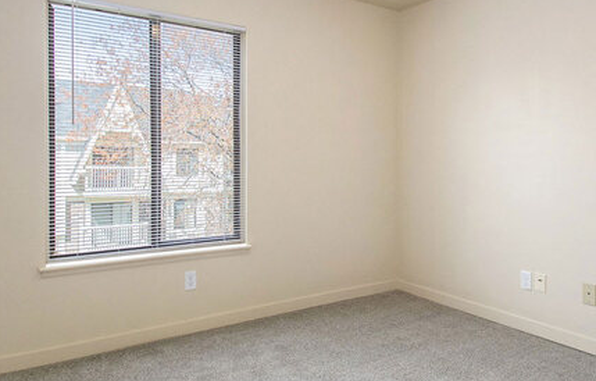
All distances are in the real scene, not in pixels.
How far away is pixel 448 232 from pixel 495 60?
4.47 ft

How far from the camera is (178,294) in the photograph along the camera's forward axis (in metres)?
3.20

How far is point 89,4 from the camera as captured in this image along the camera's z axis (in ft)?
9.31

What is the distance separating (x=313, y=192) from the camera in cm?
377

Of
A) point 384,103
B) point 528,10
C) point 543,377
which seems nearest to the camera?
point 543,377

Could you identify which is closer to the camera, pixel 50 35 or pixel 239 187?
pixel 50 35

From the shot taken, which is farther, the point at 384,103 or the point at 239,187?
the point at 384,103

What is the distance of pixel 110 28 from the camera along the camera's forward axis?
2.92 meters

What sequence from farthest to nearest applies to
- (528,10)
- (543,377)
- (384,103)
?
1. (384,103)
2. (528,10)
3. (543,377)

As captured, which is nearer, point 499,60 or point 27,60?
point 27,60

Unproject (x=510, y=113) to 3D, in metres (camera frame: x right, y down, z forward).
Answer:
(1.49, -0.54, 3.30)

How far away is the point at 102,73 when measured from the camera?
2.90 meters

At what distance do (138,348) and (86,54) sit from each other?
1.78 meters

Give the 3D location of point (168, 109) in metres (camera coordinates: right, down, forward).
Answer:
(-0.84, -0.53, 3.15)

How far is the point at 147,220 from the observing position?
10.3 feet

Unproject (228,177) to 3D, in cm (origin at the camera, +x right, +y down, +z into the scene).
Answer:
(-49, -10, 343)

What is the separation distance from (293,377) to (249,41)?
7.26ft

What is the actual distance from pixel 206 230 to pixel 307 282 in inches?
36.5

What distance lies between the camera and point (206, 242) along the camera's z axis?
132 inches

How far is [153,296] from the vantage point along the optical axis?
3.12 meters

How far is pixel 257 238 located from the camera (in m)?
3.51

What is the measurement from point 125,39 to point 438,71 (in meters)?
2.36

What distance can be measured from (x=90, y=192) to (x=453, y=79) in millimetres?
2717
